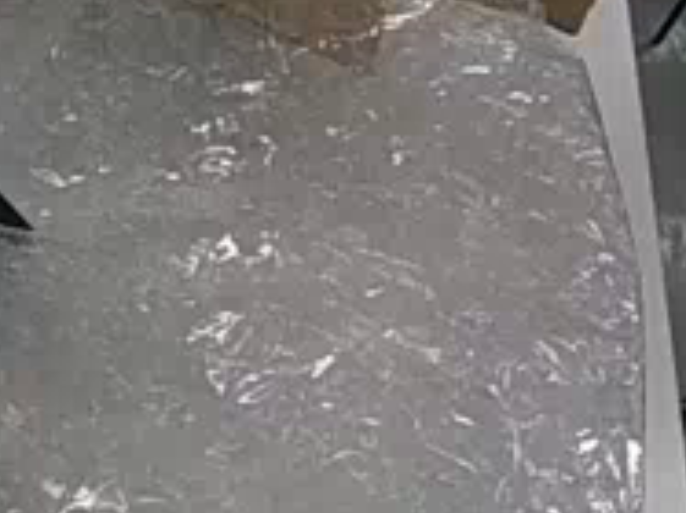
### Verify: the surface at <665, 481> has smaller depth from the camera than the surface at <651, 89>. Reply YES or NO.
YES.

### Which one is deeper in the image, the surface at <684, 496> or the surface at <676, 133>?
The surface at <676, 133>.

